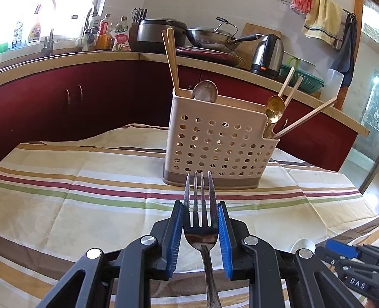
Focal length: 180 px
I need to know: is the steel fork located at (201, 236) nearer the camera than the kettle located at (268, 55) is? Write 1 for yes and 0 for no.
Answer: 1
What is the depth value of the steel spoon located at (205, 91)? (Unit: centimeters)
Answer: 25.7 cm.
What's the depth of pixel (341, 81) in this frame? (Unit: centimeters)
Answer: 66.4 cm.
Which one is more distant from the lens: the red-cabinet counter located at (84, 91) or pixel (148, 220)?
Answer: The red-cabinet counter located at (84, 91).
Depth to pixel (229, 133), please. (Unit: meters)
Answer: 0.247 m.
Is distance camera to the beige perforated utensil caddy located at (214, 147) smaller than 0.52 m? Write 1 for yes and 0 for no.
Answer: 1
